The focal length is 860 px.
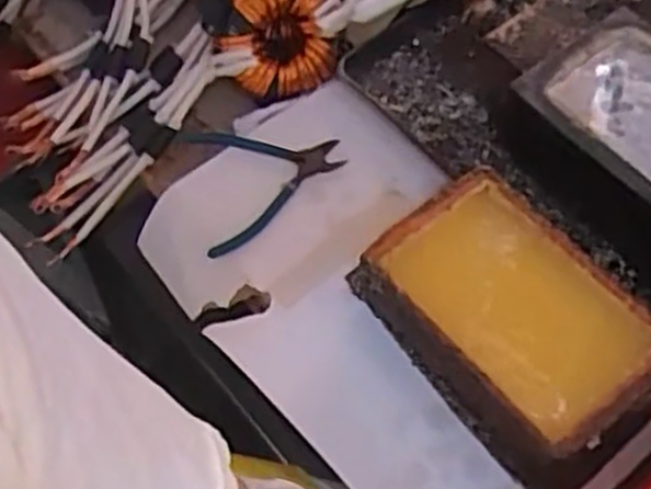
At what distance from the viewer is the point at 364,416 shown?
63.6 cm

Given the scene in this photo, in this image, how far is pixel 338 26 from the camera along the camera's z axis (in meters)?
0.781

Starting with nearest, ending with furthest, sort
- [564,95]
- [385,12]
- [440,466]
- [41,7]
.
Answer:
[440,466]
[564,95]
[385,12]
[41,7]

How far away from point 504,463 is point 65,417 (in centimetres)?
42.3

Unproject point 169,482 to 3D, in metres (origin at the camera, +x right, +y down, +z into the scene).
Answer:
(-0.060, 0.091, 0.327)

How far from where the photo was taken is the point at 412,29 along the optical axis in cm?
82.6

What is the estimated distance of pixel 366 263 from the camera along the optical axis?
63.4 cm

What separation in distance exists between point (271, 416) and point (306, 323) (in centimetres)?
8.0

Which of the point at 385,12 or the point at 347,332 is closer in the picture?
the point at 347,332

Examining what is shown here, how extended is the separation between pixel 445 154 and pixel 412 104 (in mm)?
61

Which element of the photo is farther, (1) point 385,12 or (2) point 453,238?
(1) point 385,12

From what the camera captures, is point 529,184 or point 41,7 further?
point 41,7

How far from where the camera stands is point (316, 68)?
782mm

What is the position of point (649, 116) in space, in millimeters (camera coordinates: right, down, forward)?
(252, -99, 686)

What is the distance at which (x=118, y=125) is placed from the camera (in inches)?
30.31

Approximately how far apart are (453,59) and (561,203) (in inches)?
7.29

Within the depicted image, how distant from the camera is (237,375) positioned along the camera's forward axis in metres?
0.648

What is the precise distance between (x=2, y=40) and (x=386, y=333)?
487 millimetres

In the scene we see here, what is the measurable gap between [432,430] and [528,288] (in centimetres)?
12.8

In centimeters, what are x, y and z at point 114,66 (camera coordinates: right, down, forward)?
(-19.3, -16.3, 78.6)

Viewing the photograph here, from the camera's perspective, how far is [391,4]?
77.0cm

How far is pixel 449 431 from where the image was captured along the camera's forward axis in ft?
2.085

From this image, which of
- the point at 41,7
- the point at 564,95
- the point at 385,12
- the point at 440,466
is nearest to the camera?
the point at 440,466
